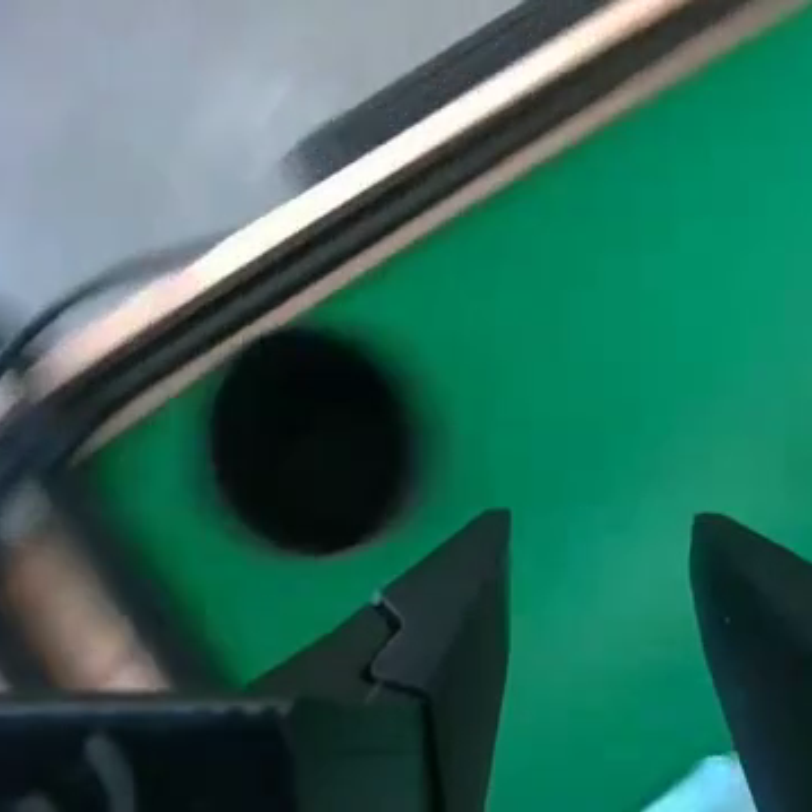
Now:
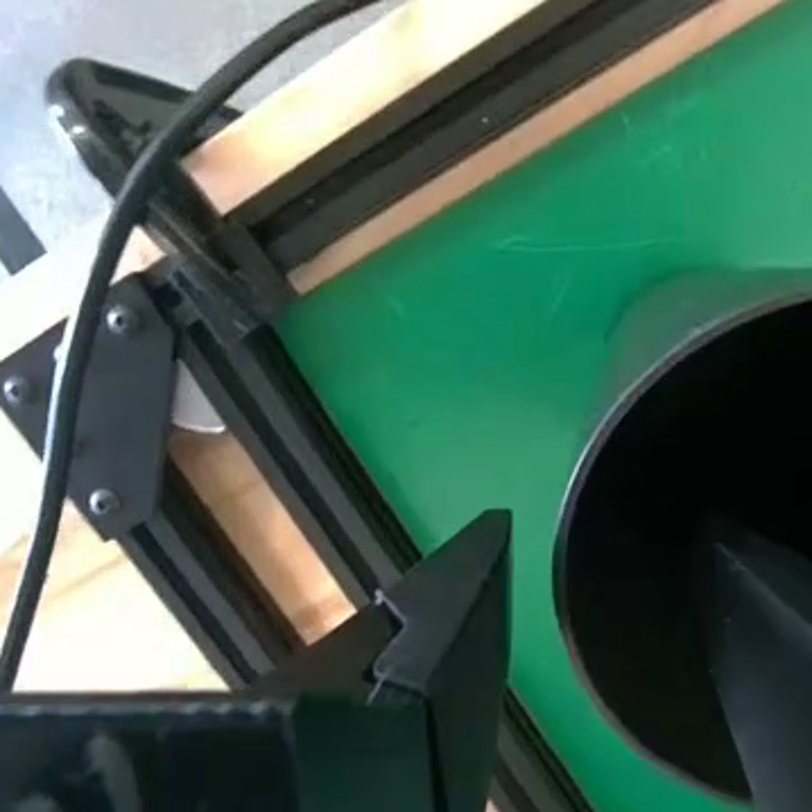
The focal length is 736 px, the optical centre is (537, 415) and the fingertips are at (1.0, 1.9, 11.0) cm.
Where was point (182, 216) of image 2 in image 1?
[16, 396]
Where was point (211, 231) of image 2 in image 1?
[36, 405]
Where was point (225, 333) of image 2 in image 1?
[39, 467]
